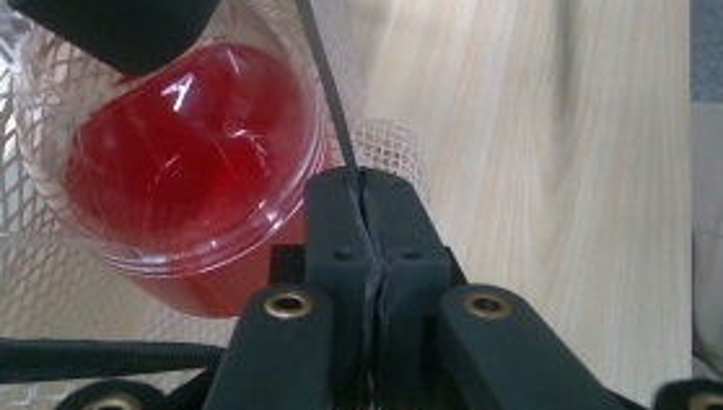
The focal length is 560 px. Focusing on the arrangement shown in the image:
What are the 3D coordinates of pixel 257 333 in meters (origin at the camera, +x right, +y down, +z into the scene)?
(-0.013, 0.016, 0.069)

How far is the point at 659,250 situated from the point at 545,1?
19.0 cm

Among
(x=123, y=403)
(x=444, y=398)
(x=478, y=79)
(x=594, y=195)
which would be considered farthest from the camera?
(x=478, y=79)

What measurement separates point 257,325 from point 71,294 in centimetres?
27.7

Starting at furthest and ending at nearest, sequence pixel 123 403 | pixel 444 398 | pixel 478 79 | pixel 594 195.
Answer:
pixel 478 79 → pixel 594 195 → pixel 444 398 → pixel 123 403

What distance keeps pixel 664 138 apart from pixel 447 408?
0.318 m

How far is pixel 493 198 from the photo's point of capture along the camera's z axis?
32.9 cm

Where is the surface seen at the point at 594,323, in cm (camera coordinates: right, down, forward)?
(11.4, 5.8, 29.5)

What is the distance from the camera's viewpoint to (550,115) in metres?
0.355

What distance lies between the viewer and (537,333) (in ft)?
0.235

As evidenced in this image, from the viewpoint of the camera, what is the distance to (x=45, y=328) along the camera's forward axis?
0.965ft

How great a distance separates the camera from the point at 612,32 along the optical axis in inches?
15.20

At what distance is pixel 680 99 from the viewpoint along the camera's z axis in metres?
0.357

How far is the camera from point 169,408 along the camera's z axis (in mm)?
59

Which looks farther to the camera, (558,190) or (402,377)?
(558,190)

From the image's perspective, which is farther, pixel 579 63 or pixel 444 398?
pixel 579 63

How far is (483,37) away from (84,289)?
11.79 inches

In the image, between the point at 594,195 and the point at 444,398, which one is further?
the point at 594,195

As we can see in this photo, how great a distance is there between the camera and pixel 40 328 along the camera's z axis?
29.4 centimetres

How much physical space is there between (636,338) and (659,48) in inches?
7.70

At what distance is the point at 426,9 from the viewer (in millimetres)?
403

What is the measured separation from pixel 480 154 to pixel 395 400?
27.1cm

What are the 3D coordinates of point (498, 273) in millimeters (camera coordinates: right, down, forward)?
(71, 36, 308)
